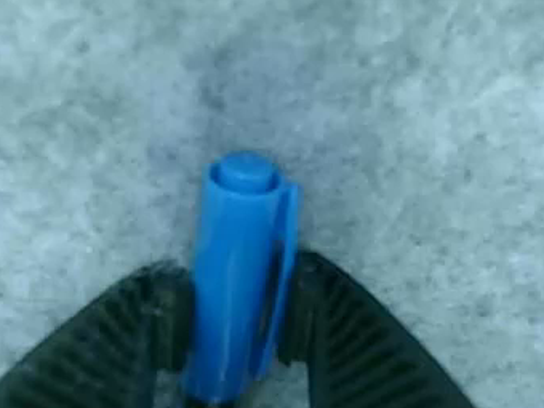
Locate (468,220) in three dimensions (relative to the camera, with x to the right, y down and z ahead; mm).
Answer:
(34, 3, 126)

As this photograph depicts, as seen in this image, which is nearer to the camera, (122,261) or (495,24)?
(495,24)

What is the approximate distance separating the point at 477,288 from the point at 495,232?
0.01 meters

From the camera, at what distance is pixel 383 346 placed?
105mm

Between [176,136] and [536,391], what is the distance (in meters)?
0.09

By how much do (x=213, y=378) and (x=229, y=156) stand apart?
0.04m

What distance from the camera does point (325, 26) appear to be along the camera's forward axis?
0.11m

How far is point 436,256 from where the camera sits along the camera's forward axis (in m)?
0.13

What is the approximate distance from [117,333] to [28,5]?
49 mm

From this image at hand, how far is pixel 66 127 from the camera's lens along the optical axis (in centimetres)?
11.2

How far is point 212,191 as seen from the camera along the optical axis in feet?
0.34

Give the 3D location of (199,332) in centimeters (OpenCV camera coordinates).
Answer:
(-1.1, 2.0, 11.6)

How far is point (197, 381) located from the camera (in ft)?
0.40

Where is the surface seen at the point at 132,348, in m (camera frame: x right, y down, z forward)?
(-0.020, 0.020, 0.104)

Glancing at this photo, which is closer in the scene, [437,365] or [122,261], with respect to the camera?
[437,365]

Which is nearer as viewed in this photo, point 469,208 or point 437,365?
point 437,365

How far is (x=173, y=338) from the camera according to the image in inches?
4.40

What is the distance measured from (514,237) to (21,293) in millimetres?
87

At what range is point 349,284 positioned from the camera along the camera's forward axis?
115mm

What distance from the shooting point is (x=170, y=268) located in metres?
0.13

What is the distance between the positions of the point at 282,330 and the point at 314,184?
24 mm
